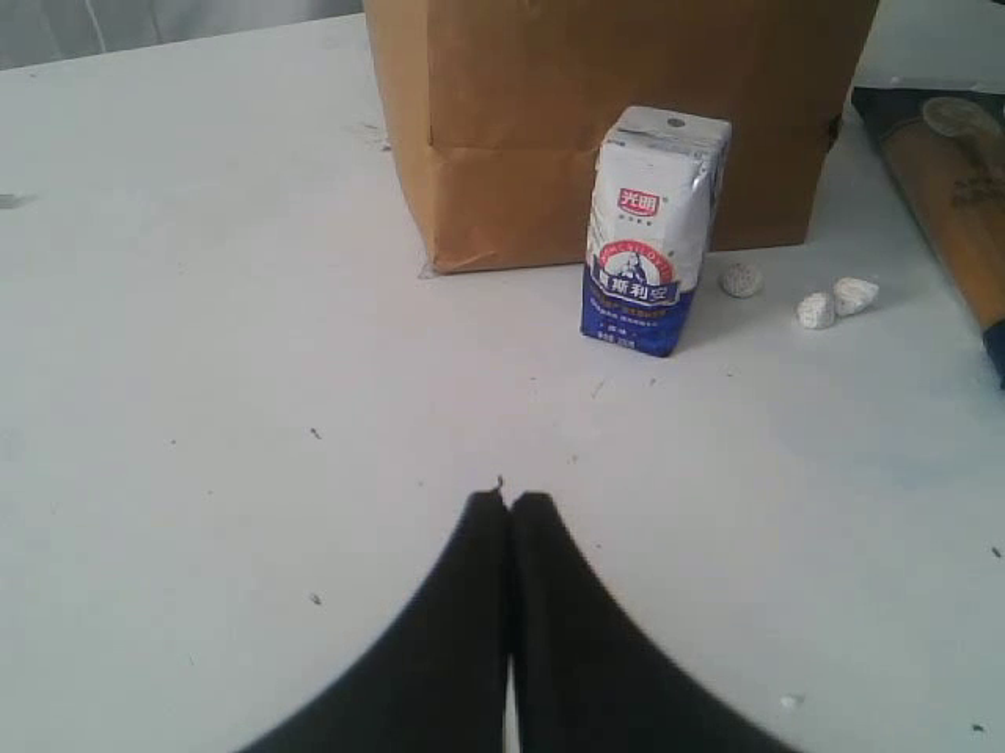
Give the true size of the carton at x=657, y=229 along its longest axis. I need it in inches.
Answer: 4.2in.
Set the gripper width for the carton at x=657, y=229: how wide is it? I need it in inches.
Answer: 2.0in.
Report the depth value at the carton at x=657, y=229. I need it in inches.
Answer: 12.5in.
